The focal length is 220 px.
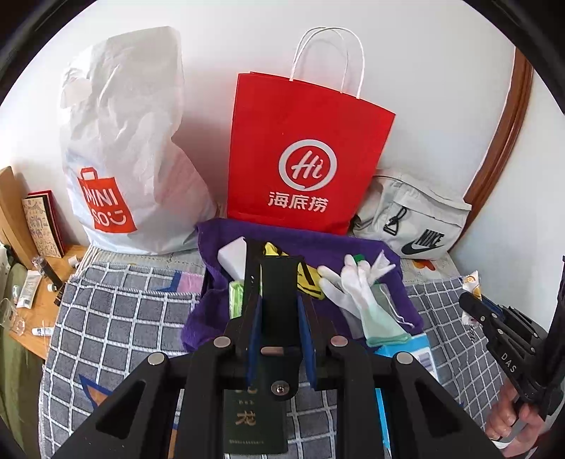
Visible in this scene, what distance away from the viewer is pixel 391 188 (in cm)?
35.8

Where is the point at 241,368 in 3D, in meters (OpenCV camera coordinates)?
(-0.014, 0.045, 0.069)

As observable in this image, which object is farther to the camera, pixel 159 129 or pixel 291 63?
pixel 291 63

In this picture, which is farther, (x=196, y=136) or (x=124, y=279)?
(x=196, y=136)

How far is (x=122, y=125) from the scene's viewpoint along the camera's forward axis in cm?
15.1

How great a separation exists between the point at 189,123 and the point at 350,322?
432mm

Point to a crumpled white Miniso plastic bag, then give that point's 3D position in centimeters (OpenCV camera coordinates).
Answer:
(124, 149), at (-16.1, -10.0, 16.7)

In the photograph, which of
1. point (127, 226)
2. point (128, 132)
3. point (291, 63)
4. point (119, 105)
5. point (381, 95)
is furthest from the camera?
point (381, 95)

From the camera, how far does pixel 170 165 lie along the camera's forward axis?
0.730 ft

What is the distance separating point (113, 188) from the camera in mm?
188

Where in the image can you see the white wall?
(423, 70)

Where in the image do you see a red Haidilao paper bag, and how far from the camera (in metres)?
(307,151), 0.281 metres

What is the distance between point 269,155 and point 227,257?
0.155 meters

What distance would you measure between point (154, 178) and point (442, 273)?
0.633m

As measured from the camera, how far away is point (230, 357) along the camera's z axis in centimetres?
7.4

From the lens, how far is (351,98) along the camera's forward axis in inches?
8.89

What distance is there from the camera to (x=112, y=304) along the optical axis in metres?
0.242

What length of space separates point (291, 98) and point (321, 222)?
217 millimetres

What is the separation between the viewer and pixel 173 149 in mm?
223

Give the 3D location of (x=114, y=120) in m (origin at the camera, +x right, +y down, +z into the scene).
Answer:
(-0.164, -0.125, 0.143)
